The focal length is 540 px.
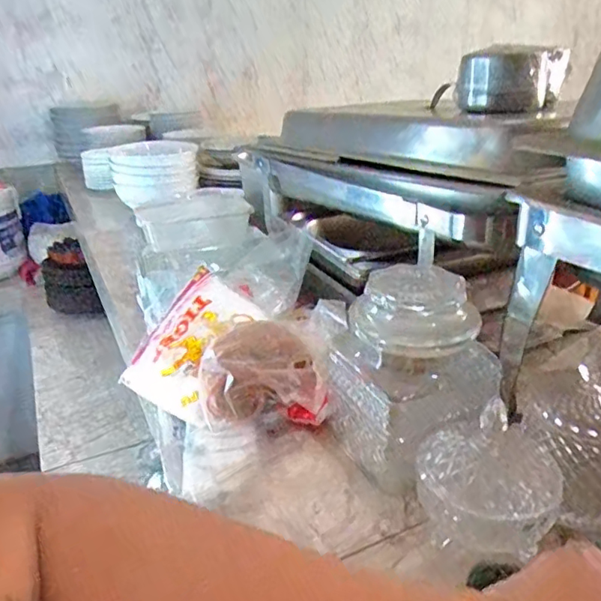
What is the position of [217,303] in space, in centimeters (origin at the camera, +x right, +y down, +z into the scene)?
(-9.1, 0.3, 59.6)

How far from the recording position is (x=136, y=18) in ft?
5.783

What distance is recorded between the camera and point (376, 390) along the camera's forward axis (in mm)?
434

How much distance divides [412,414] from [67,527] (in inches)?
9.76

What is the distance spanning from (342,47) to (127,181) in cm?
141.1

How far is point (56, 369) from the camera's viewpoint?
47.06 inches

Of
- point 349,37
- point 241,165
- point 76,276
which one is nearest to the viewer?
point 241,165

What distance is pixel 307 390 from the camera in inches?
19.09

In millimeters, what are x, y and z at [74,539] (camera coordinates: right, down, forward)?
(-106, 113, 256)

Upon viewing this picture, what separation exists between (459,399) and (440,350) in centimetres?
4.7

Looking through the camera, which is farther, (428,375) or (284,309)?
(284,309)

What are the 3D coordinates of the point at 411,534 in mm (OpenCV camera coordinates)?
(82, 175, 406)

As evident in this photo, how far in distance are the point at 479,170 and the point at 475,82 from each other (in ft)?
0.492

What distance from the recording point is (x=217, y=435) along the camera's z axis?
48.7cm

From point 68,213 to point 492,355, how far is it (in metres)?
1.529

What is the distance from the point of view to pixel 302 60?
7.046ft

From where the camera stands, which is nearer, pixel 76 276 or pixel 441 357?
pixel 441 357

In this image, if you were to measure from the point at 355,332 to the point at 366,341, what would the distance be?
0.014m

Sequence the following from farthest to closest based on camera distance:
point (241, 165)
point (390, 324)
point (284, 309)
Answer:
point (241, 165)
point (284, 309)
point (390, 324)

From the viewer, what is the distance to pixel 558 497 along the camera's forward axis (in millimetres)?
349

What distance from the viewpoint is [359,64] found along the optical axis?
94.73 inches

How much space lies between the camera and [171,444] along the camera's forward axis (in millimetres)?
504

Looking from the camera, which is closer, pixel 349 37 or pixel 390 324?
pixel 390 324
